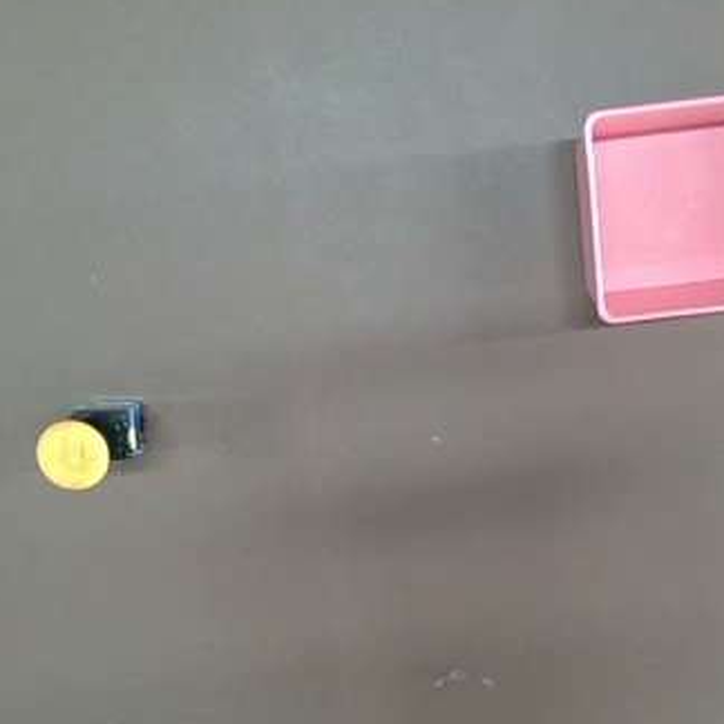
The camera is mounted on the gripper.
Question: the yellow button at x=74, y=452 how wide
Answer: 4 centimetres.

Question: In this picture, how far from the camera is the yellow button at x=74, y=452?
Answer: 47 centimetres.

